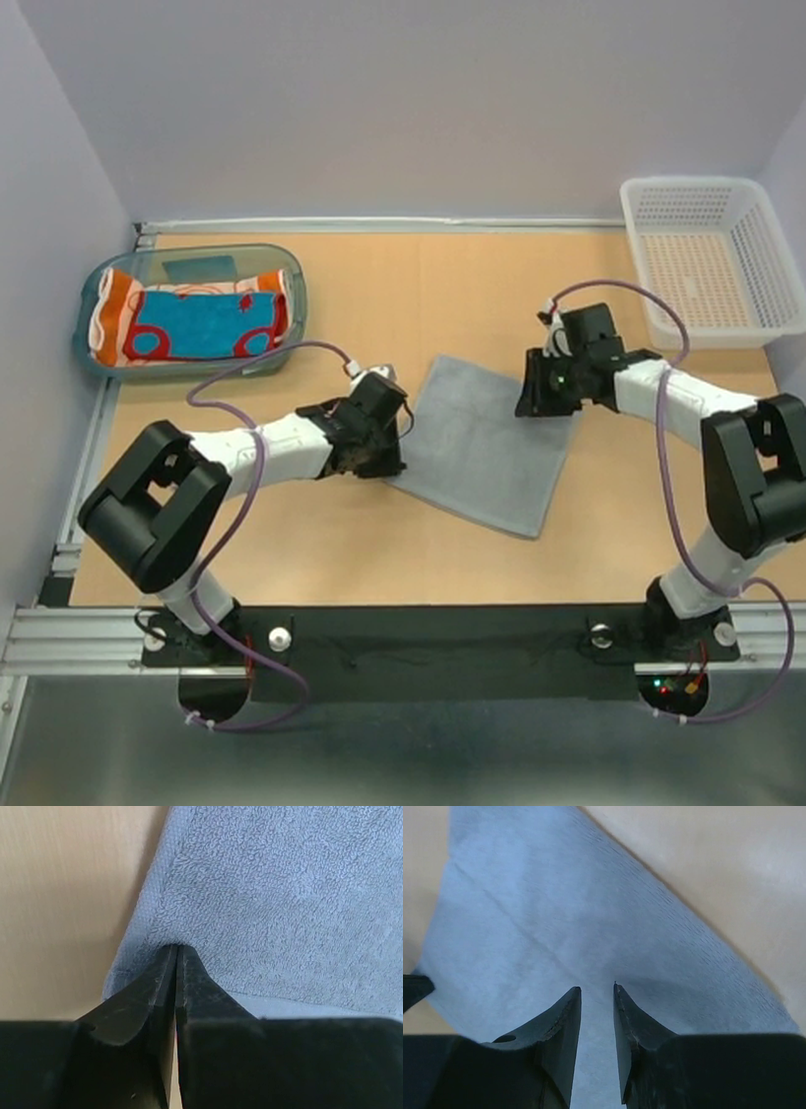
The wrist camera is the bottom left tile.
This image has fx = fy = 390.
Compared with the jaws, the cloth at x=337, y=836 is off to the right.
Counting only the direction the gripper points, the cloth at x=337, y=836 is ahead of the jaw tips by 3cm.
